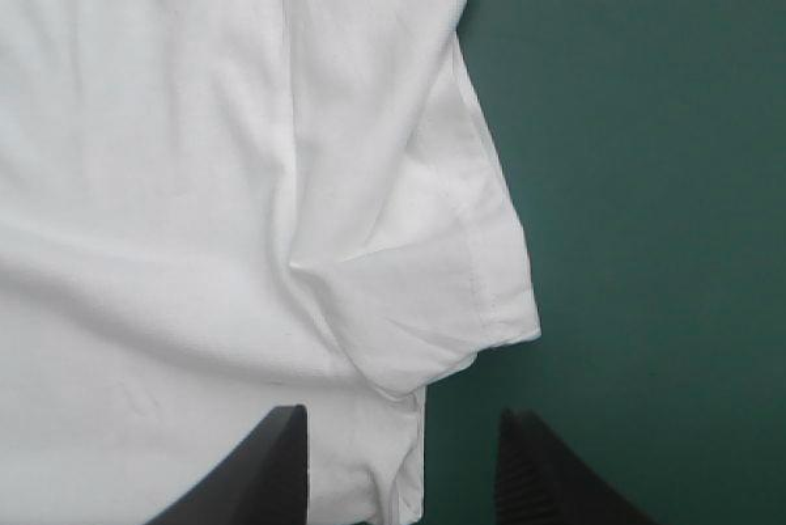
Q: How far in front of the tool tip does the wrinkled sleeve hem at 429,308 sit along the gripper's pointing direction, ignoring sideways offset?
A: 124 millimeters.
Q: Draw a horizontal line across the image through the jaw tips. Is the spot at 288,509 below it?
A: Yes.
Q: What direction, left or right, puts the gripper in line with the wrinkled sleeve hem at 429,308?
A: Right.
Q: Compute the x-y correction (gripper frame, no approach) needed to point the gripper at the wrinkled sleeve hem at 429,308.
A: Right by 12 millimeters, down by 22 millimeters.
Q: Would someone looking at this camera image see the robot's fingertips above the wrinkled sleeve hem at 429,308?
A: No.
